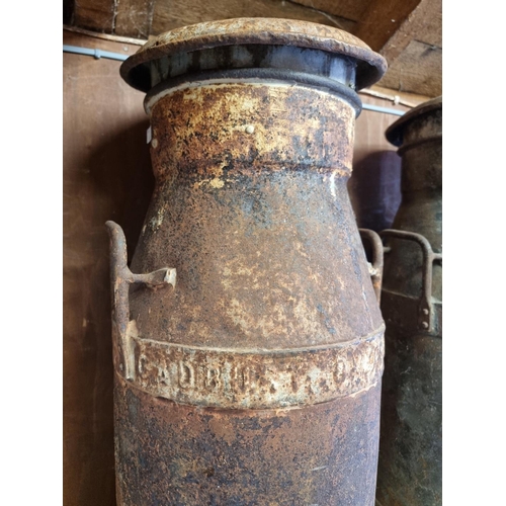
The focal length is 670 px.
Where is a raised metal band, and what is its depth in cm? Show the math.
Pixel: (257, 372)
Edges: (134, 376), (381, 370)
Span in the image = sqrt((381 - 134)^2 + (376 - 370)^2) = 247 px
Physical span: about 28.8 cm
Depth = focal length * physical span / span in the image = 670 * 28.8 / 247 = 78.1 cm
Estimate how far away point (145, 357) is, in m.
0.819
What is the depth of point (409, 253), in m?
1.129
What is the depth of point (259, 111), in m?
0.831
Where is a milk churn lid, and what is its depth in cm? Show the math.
Pixel: (254, 35)
Edges: (122, 64), (377, 54)
Span in the image = sqrt((377 - 122)^2 + (64 - 54)^2) = 255 px
Physical span: about 30.6 cm
Depth = focal length * physical span / span in the image = 670 * 30.6 / 255 = 80.4 cm
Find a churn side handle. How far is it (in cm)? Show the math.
Pixel: (121, 294)
Edges: (121, 230), (130, 380)
Span in the image = sqrt((130 - 121)^2 + (380 - 230)^2) = 150 px
Physical span: about 18.6 cm
Depth = focal length * physical span / span in the image = 670 * 18.6 / 150 = 83.1 cm
